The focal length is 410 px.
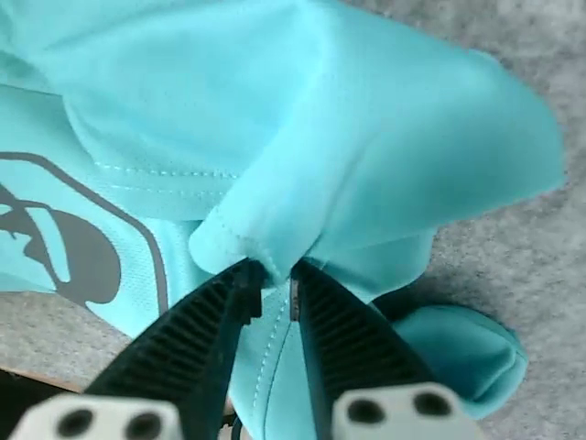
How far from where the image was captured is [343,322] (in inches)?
3.95

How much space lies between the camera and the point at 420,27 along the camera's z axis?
10.6 centimetres

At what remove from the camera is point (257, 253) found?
0.134m

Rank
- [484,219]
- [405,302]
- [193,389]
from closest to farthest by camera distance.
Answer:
[193,389], [484,219], [405,302]

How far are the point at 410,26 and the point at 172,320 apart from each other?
0.308 feet

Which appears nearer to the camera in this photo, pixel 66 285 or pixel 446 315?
pixel 446 315

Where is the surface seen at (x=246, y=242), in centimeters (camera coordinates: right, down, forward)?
(-1.3, 0.9, 13.4)

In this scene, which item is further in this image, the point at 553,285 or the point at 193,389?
the point at 553,285

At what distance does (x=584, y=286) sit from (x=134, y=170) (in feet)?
0.559

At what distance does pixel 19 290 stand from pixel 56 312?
2.1 centimetres

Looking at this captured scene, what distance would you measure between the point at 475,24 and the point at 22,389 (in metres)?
0.313

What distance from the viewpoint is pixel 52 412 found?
0.238ft

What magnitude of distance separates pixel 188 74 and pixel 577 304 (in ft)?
0.548

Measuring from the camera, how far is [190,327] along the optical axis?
0.099 metres

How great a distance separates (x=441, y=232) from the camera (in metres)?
0.148

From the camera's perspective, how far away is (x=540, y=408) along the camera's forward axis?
217 mm

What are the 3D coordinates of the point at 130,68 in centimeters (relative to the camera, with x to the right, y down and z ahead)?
(-4.4, -4.1, 11.7)

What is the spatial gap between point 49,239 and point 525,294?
192 millimetres

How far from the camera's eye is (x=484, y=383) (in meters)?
0.145

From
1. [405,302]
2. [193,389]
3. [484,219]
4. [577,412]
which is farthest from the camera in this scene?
[577,412]

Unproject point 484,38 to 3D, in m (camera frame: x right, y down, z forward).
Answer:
(0.050, -0.045, 0.106)

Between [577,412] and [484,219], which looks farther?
[577,412]

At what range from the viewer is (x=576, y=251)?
0.480 feet
